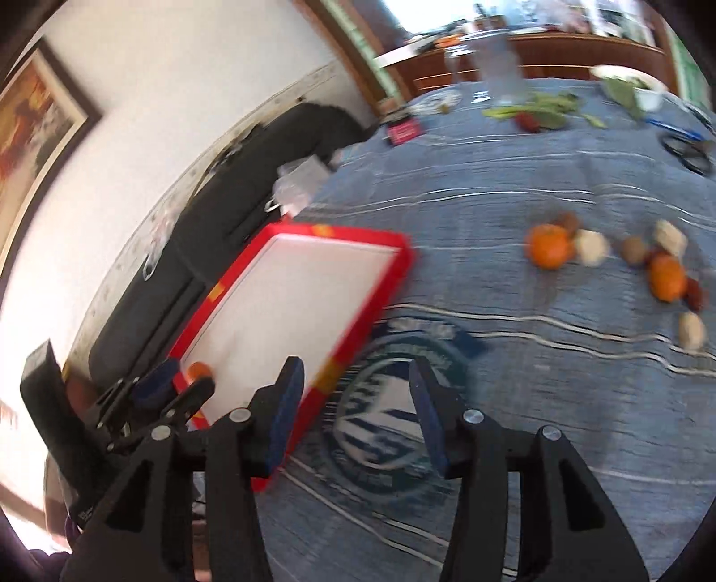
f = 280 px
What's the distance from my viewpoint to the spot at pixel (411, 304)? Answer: Somewhere near 8.4 inches.
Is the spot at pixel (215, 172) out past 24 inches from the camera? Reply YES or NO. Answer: YES.
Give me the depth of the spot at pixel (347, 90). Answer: Somewhere near 50.0 inches.
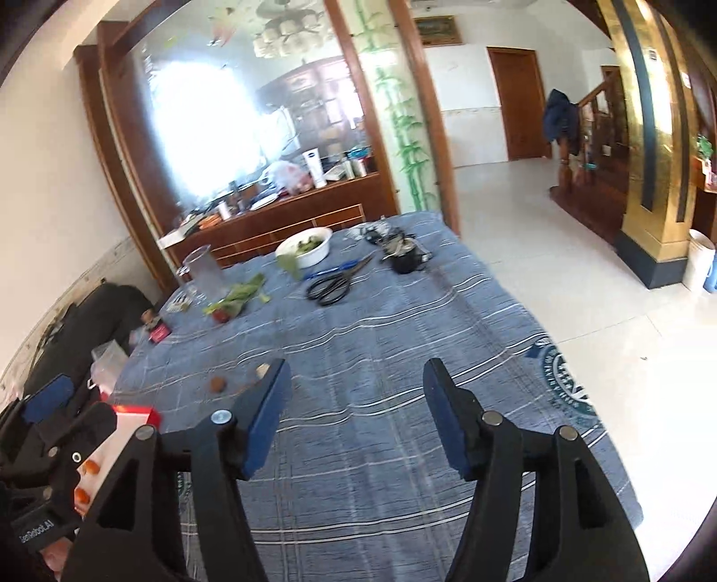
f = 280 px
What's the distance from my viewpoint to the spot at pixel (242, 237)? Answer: Somewhere near 43.7 inches.
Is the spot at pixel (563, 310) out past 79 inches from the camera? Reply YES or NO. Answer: NO.
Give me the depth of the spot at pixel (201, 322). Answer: Somewhere near 23.0 inches.
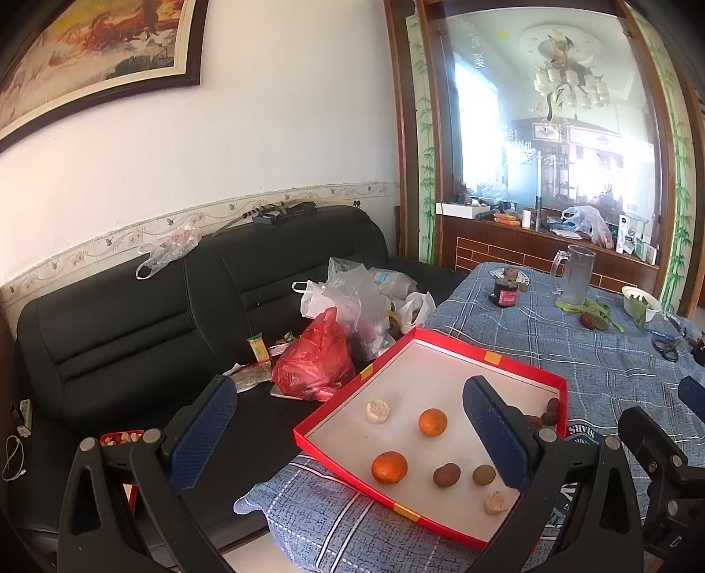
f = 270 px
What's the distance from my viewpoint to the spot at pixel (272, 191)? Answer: Somewhere near 46.2 inches.
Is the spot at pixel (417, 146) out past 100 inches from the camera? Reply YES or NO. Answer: NO.
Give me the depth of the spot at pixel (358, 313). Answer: Somewhere near 31.5 inches.
